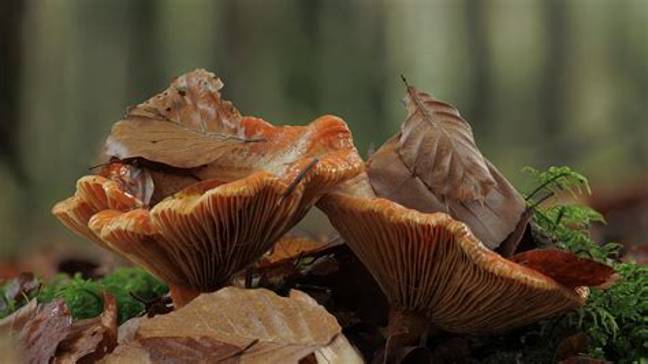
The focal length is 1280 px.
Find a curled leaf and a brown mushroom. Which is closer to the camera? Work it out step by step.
Curled leaf: at (444, 171), depth ≈ 41.8 cm
Brown mushroom: at (213, 197), depth ≈ 37.7 cm
Depths: 37.7 < 41.8
Closer to the camera: brown mushroom
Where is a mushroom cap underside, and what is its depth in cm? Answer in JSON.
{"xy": [443, 267], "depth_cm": 40.0}
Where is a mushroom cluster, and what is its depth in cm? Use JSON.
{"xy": [270, 185], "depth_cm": 38.2}
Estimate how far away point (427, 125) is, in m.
0.42
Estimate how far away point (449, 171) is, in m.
0.42
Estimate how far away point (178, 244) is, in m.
0.40
